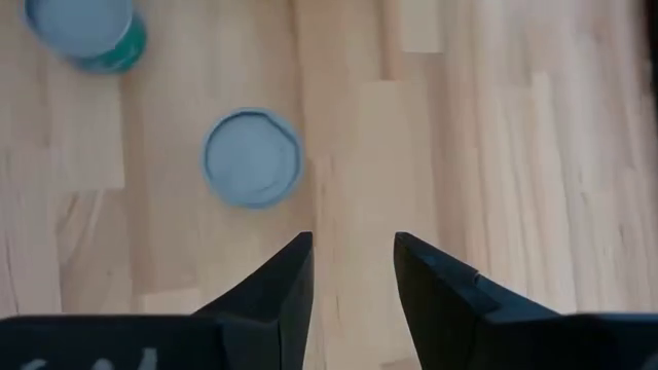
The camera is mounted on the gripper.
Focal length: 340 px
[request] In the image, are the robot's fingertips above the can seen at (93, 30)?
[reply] no
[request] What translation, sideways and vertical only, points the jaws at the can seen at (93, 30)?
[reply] left by 6.6 in; up by 3.0 in
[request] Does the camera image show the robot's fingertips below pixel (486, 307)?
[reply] no
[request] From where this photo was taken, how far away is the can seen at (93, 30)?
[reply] 8.7 in
